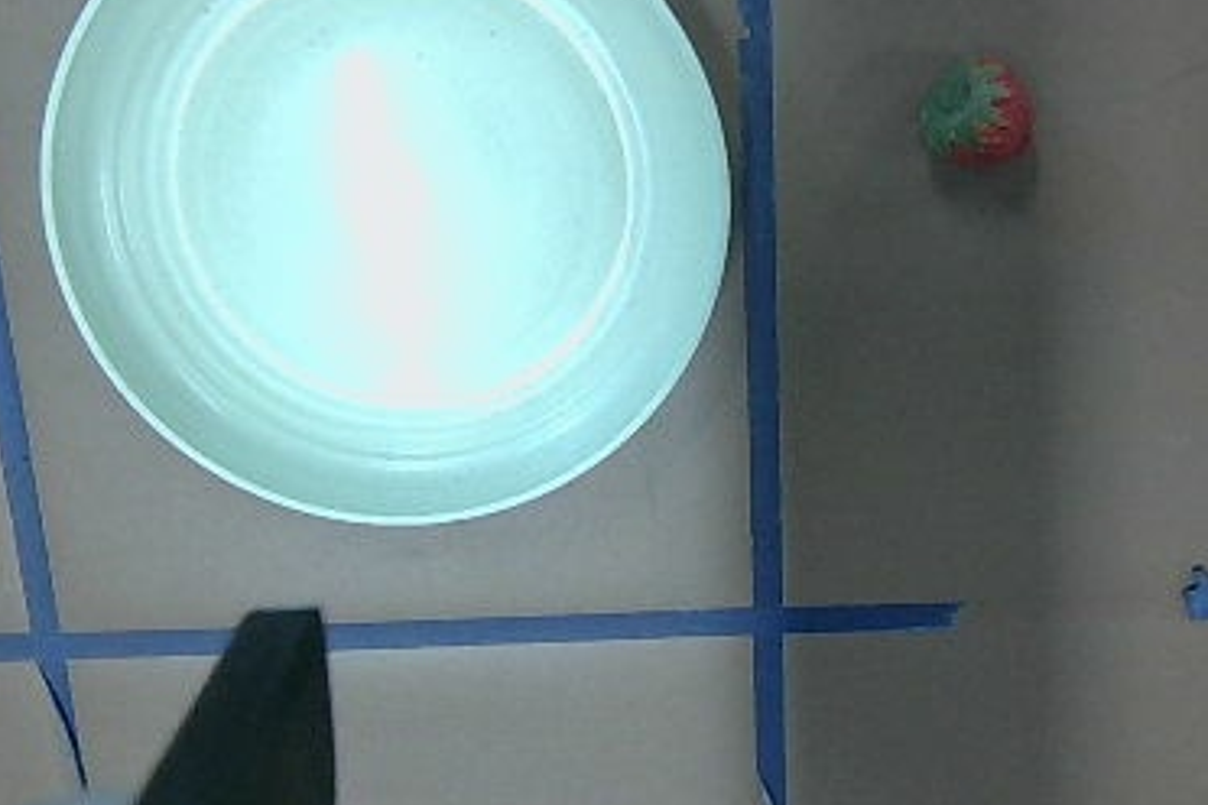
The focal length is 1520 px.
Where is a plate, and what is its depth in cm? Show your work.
Pixel: (381, 141)
Edge pixels: (43, 186), (725, 186)
Size in the image = 725 - 43 = 682 px
Physical size: about 19.6 cm
Distance = focal length * physical size / size in the image = 1520 * 19.6 / 682 = 43.7 cm
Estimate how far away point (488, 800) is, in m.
0.521
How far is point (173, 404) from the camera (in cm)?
45.9
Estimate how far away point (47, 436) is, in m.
0.483
